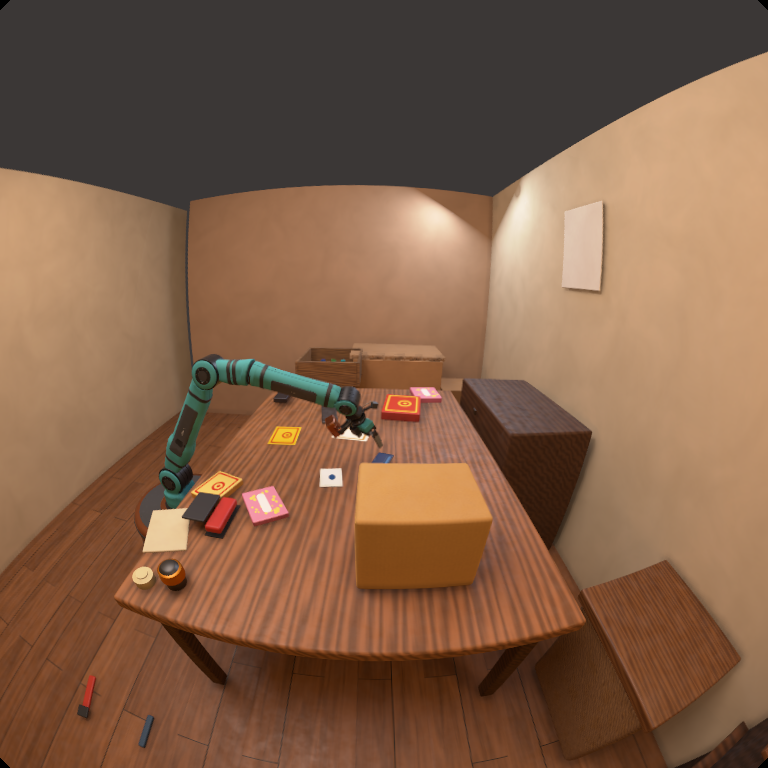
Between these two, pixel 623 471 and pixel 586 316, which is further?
pixel 586 316

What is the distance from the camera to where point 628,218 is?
1.082 meters

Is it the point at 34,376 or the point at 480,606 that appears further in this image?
the point at 34,376

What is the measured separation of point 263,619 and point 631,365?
5.527ft

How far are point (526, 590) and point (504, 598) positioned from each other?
7.4cm

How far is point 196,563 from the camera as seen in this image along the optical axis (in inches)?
29.18

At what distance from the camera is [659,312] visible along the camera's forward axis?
3.223 ft

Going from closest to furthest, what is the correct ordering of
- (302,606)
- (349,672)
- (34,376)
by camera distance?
1. (302,606)
2. (349,672)
3. (34,376)

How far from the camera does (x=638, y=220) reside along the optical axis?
1.018 m

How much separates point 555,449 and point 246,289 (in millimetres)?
3137

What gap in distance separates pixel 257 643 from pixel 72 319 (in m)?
2.691

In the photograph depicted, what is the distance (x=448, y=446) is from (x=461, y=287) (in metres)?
2.123

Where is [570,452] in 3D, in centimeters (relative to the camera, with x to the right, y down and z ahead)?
(95.0, 34.9, 143.3)

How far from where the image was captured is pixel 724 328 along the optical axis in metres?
0.647

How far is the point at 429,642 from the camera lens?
0.583m

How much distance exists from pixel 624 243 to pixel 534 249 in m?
1.021

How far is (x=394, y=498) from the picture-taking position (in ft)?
2.453

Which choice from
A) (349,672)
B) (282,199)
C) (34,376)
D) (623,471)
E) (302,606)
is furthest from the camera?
(282,199)

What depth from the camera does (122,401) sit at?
2.389 m

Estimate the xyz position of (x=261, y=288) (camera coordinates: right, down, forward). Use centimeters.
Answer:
(-127.6, -99.5, 310.5)

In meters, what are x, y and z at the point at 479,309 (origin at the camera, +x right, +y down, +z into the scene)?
(1.000, -0.780, 3.226)

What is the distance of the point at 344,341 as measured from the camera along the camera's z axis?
3303 millimetres
